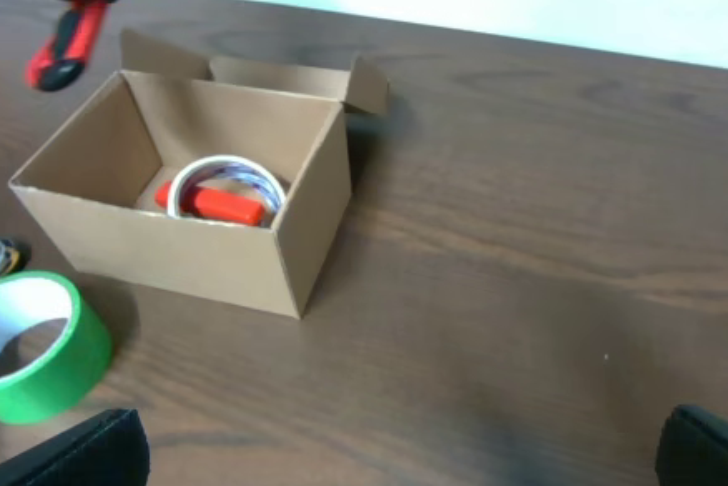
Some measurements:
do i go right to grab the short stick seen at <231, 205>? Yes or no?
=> No
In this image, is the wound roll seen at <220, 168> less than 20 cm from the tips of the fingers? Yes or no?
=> No
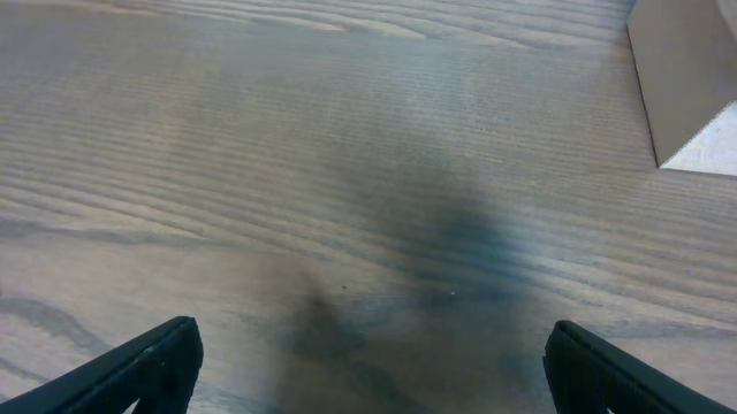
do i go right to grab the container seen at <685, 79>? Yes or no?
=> Yes
